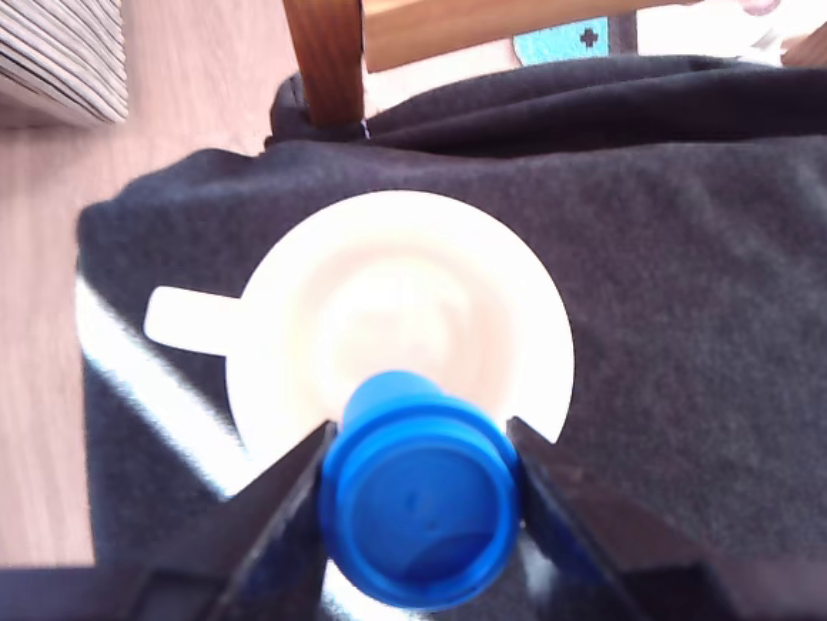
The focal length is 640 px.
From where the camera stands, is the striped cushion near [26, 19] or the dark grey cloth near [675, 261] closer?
dark grey cloth
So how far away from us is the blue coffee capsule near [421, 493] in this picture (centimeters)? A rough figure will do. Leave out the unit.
10
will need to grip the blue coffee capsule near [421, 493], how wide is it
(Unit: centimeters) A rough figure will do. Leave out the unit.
3
